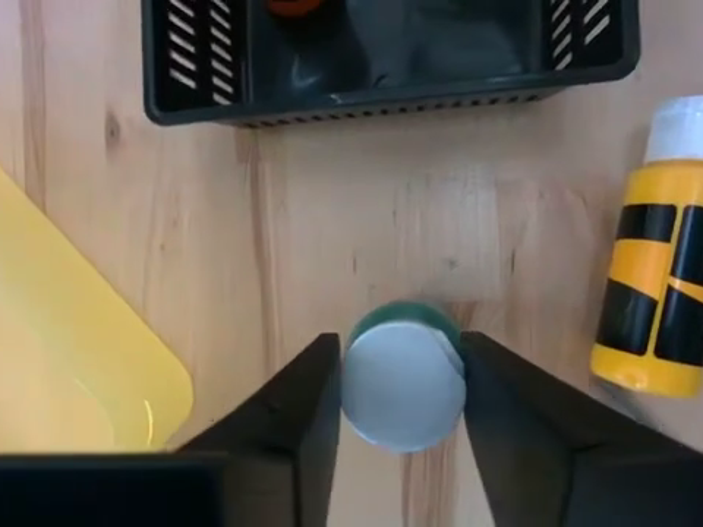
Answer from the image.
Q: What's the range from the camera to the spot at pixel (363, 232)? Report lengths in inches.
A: About 7.8 inches from the camera.
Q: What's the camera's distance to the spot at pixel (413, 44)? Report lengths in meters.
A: The spot at pixel (413, 44) sits about 0.195 meters away.
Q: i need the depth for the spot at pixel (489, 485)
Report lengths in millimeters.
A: The depth is 86 millimeters.
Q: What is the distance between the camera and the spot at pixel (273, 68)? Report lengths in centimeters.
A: Somewhere near 20.5 centimeters.
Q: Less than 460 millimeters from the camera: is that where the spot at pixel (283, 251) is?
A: Yes.
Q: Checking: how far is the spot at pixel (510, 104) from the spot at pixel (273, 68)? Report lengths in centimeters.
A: Estimated: 10.1 centimeters.
